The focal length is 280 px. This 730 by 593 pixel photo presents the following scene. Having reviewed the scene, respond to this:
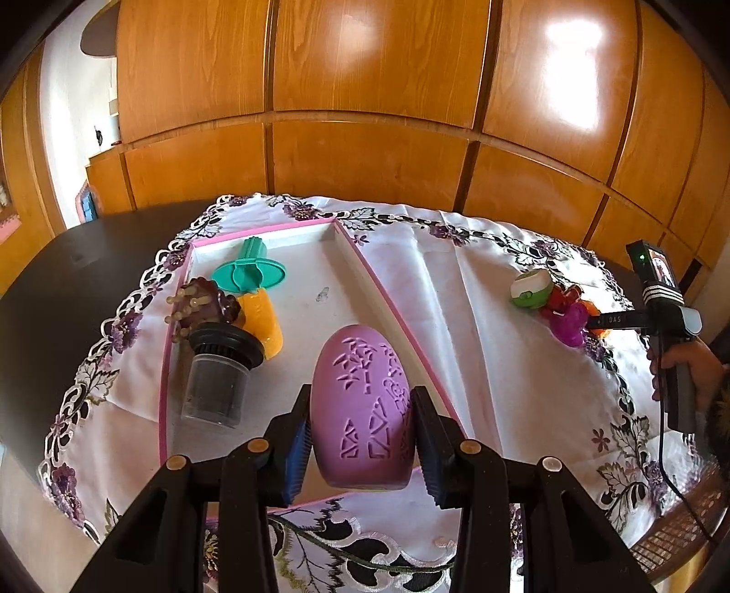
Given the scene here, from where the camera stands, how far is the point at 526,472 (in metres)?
0.063

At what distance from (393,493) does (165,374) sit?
179 mm

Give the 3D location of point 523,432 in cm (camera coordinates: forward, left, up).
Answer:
(19.2, -13.3, -9.4)

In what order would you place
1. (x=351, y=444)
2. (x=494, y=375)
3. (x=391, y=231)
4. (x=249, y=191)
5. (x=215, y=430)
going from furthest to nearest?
1. (x=249, y=191)
2. (x=391, y=231)
3. (x=494, y=375)
4. (x=215, y=430)
5. (x=351, y=444)

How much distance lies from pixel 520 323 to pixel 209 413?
0.318m

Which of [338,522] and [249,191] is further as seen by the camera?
[249,191]

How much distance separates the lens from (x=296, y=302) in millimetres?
268

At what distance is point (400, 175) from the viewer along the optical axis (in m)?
0.482

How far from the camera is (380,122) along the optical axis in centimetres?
40.8

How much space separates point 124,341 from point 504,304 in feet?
1.428

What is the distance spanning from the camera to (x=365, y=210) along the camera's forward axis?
0.437 metres

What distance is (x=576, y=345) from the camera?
0.274m

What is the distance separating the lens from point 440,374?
8.94 inches

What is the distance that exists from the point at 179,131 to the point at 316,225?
0.412m

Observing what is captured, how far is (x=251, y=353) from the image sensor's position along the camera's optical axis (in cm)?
17.9

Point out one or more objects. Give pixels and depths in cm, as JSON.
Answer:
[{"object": "teal funnel", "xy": [249, 269], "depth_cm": 26.0}, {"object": "pink-rimmed tray", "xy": [304, 285], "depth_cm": 28.6}]

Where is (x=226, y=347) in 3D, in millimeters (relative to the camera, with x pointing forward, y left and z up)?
(168, 89, -19)

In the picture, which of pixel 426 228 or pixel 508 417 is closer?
pixel 508 417
